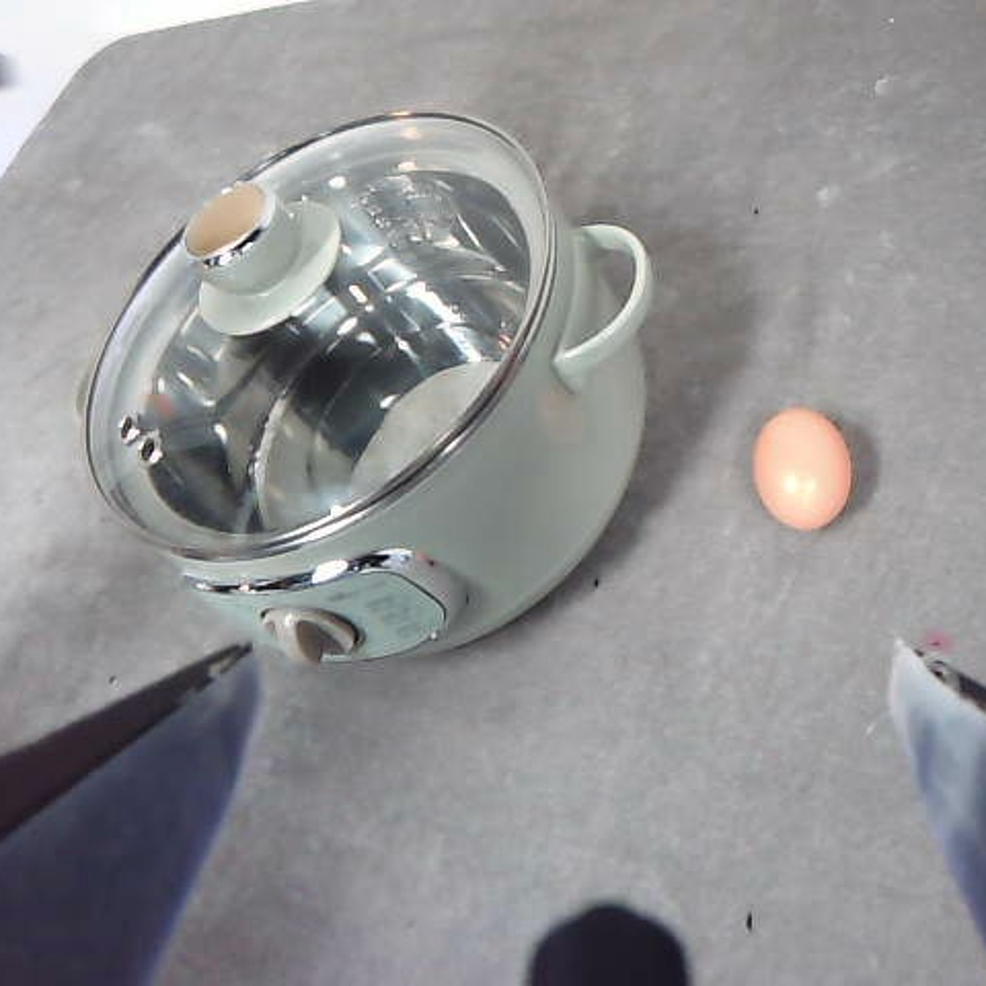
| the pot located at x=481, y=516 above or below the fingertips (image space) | above |
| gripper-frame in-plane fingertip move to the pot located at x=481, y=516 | 0.05 m left; 0.07 m down |
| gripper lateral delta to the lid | 0.15 m left |
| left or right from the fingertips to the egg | right |
